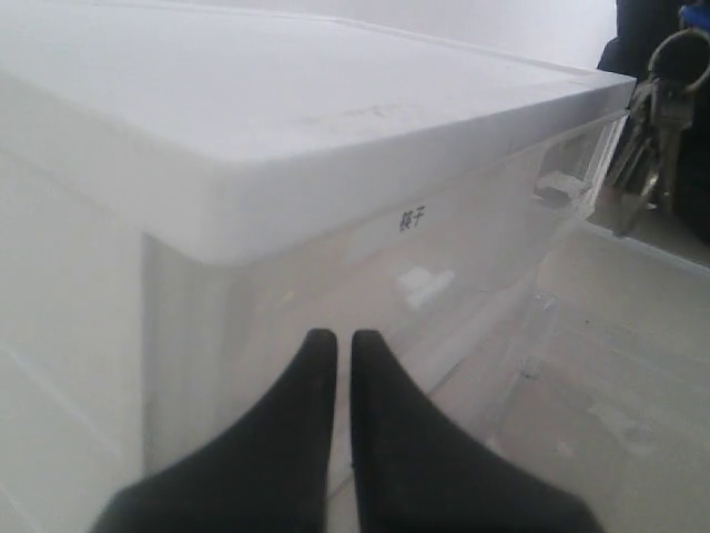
Find out if the point at x=395, y=178 is farther than 7.2 centimeters from the camera
Answer:
Yes
Check which of the point at x=383, y=374 and the point at x=607, y=338 is farther from the camera. Reply in plain English.
Answer:
In this photo, of the point at x=383, y=374 and the point at x=607, y=338, the more distant one is the point at x=607, y=338.
Camera-to-point at x=597, y=425 range? Give it in centimetres. Roughly is fine. Reply in plain English.
Answer:
Relative to the camera, the point at x=597, y=425 sits at a depth of 39 centimeters.
